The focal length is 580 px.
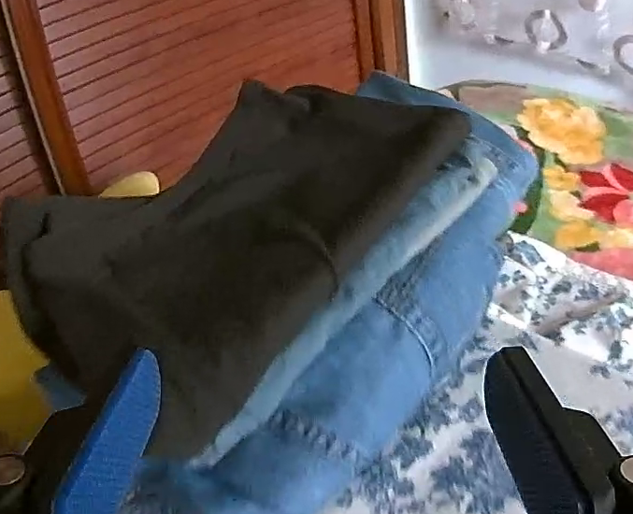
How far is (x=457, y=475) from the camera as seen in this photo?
11.56 inches

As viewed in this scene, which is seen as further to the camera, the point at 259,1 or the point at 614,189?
the point at 259,1

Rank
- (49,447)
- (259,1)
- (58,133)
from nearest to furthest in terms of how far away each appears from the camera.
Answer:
(49,447), (58,133), (259,1)

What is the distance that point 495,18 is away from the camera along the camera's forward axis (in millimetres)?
1827

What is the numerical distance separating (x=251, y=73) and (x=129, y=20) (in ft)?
0.980

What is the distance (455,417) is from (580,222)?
0.601 meters

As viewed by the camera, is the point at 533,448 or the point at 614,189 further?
the point at 614,189

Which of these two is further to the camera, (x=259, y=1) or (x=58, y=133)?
(x=259, y=1)

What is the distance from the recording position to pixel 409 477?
0.298m

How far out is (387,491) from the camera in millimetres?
293

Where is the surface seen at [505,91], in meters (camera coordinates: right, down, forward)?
(0.408, -0.354, 1.186)

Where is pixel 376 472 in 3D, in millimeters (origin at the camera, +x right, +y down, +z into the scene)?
(32, 117, 304)

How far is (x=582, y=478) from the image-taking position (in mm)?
78

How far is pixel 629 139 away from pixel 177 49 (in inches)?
33.20

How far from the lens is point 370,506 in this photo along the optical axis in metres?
0.287

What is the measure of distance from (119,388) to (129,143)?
2.934 ft

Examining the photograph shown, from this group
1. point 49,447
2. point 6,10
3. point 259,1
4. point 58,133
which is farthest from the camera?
point 259,1

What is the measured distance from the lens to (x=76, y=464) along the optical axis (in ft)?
0.270

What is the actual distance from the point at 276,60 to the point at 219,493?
996 millimetres

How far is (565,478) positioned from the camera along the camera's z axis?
0.080m

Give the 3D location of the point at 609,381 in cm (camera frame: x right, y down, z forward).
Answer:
(17.7, 7.8, 32.1)

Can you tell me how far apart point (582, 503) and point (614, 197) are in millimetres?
903

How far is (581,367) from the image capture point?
33.5 centimetres
